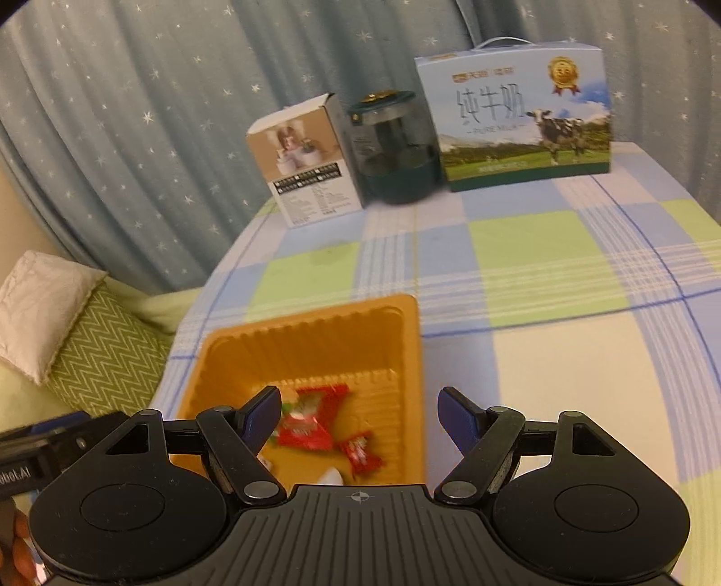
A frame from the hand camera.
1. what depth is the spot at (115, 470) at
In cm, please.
5.2 cm.
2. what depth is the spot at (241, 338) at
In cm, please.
31.4 cm.
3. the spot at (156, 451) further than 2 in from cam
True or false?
True.
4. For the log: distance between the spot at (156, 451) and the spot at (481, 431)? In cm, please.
8.7 cm.
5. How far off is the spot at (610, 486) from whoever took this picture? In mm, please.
48 mm.
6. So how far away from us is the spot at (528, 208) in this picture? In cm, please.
39.5 cm.
